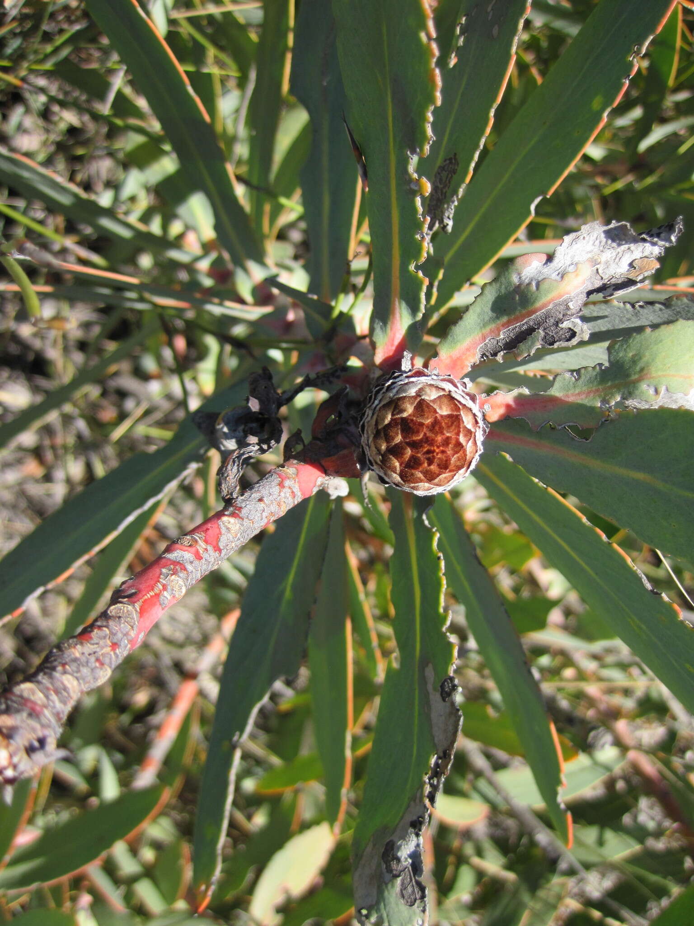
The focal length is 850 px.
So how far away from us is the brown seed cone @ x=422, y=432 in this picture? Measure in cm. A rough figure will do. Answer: Seen from the camera, the brown seed cone @ x=422, y=432 lies at a depth of 15cm.
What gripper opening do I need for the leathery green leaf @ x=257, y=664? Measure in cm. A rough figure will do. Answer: To fit around the leathery green leaf @ x=257, y=664, the fingers should spread 2cm.
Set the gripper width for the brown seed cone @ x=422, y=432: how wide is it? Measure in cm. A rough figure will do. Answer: For the brown seed cone @ x=422, y=432, the width is 2cm.
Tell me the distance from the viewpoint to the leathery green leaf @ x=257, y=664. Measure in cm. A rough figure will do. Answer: Relative to the camera, the leathery green leaf @ x=257, y=664 sits at a depth of 22cm.
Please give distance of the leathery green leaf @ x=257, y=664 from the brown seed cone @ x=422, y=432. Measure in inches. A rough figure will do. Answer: Going straight from the leathery green leaf @ x=257, y=664 to the brown seed cone @ x=422, y=432 covers 4in.
